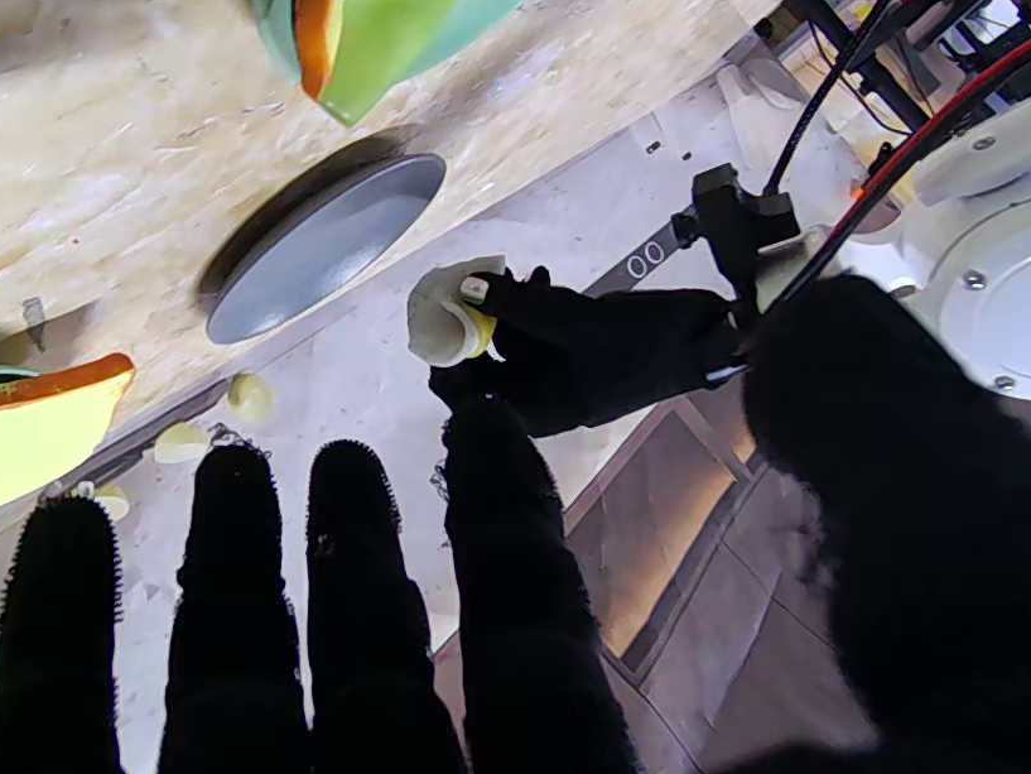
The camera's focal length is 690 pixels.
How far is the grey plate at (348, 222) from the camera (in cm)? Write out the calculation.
Physical span ~ 16.9 cm
Opposite edges: (207, 330), (438, 156)
Apparent span = sqrt((438 - 207)**2 + (330 - 156)**2) = 289 px
Distance from the camera = focal length * physical span / apparent span = 690 * 16.9 / 289 = 40.3 cm
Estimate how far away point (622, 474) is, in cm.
73.6
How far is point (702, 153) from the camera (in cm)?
96.7
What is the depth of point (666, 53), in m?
0.661
